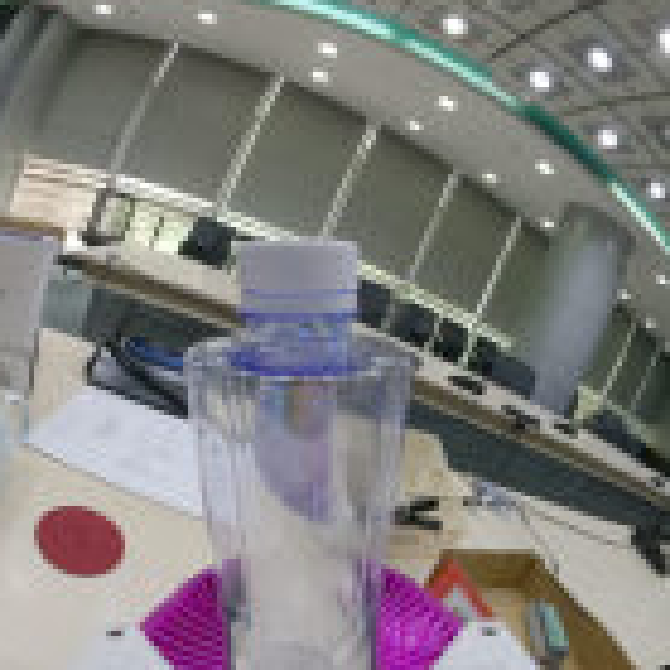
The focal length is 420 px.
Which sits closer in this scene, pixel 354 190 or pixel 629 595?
pixel 629 595

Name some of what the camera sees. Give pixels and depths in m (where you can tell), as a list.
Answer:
- pale cap (301, 277)
- round red disc (84, 542): 0.303 m

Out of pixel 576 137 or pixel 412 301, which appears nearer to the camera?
pixel 576 137

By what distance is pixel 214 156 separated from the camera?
4.640m

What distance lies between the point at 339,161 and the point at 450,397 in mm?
4065

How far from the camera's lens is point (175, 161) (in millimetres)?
4520

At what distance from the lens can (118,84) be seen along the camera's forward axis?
3.951 metres

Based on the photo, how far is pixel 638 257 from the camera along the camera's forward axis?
4.323 metres

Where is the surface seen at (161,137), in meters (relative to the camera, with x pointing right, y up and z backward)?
(-1.998, 2.478, -4.375)

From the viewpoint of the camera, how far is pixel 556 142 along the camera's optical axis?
3.115 meters

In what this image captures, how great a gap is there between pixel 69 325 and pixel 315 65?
353.9cm

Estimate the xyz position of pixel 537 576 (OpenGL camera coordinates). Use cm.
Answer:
(31.9, -34.7, -50.7)

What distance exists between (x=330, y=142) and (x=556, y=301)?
329.9cm

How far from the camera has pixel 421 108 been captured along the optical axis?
3992 mm

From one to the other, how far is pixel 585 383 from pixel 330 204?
5.425 meters

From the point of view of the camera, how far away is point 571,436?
237.8cm

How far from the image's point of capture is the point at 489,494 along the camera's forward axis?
0.838 m

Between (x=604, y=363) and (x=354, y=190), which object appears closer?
(x=354, y=190)
